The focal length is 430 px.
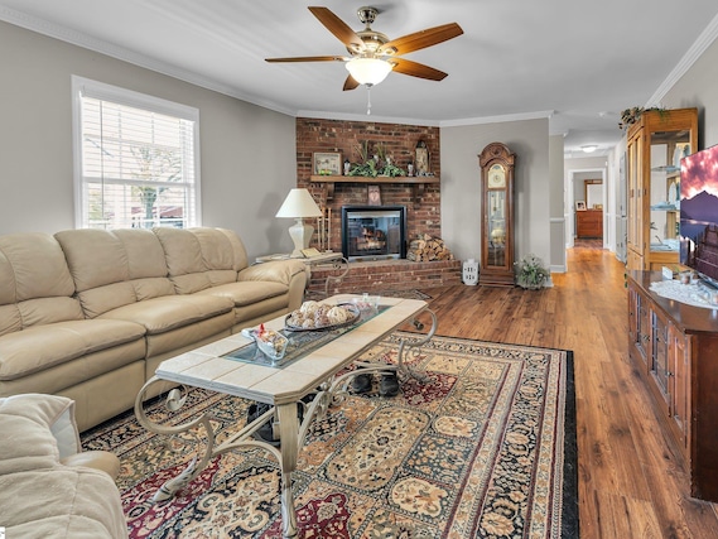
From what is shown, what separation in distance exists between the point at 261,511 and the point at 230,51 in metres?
3.39

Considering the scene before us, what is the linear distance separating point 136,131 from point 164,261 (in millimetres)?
1207

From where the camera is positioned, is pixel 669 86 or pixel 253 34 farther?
pixel 669 86

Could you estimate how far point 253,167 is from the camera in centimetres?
499

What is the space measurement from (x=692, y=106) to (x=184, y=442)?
184 inches

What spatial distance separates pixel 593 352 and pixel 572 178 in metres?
8.90

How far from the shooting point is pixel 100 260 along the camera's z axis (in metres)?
2.98

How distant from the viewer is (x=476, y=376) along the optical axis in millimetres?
2844

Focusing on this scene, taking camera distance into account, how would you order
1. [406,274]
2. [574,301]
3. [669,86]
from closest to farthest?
[669,86] → [574,301] → [406,274]

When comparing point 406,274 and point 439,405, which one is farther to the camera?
point 406,274

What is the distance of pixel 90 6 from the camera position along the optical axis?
2.82 meters

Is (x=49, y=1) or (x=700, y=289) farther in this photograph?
(x=49, y=1)

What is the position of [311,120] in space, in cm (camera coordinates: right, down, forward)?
(-64, -199, 573)

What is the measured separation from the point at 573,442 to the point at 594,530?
1.96 ft

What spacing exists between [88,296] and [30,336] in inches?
26.6

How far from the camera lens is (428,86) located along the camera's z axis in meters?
4.61

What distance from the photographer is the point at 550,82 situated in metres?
4.45

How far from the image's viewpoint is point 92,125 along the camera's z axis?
3413mm

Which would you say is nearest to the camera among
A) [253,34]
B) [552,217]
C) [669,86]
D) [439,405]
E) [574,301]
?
[439,405]

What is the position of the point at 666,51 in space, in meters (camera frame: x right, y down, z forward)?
(2.63, -1.86, 3.57)

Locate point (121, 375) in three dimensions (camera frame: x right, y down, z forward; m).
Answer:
(-1.32, 0.59, 2.43)

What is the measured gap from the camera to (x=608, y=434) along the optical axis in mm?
2098

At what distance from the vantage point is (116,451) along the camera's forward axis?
210 cm
